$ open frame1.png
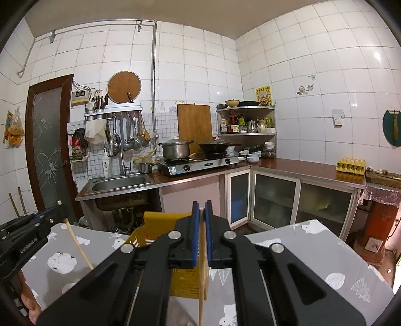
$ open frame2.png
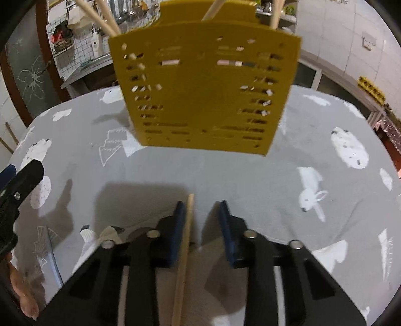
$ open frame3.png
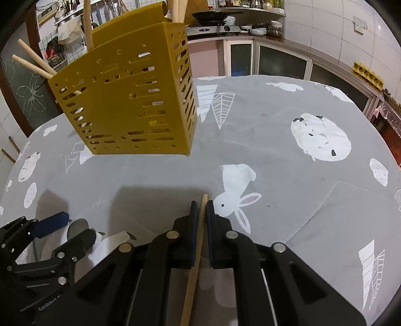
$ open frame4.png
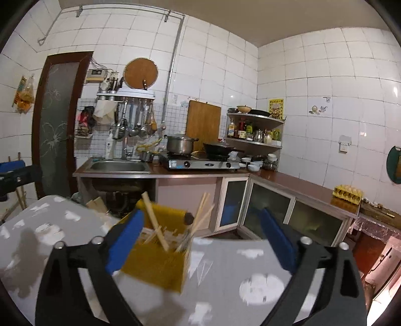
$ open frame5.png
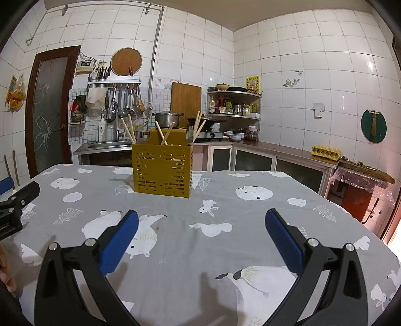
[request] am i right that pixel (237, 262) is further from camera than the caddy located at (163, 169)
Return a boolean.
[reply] false
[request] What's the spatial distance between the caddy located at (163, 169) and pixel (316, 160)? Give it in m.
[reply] roughly 1.15 m
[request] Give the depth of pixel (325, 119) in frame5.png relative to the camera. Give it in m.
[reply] roughly 1.22 m
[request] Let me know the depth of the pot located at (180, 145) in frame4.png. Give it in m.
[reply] roughly 1.31 m
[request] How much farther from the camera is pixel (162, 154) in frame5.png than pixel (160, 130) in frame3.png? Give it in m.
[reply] 0.22 m
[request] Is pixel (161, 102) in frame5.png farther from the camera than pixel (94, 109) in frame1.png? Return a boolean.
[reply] true
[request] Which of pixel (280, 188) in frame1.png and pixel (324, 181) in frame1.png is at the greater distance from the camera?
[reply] pixel (280, 188) in frame1.png
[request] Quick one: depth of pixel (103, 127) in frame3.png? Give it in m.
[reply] roughly 0.14 m
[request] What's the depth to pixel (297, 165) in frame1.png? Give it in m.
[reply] roughly 1.30 m
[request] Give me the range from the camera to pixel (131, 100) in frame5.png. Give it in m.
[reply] roughly 1.45 m
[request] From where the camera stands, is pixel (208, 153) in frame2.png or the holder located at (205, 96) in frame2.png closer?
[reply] the holder located at (205, 96) in frame2.png
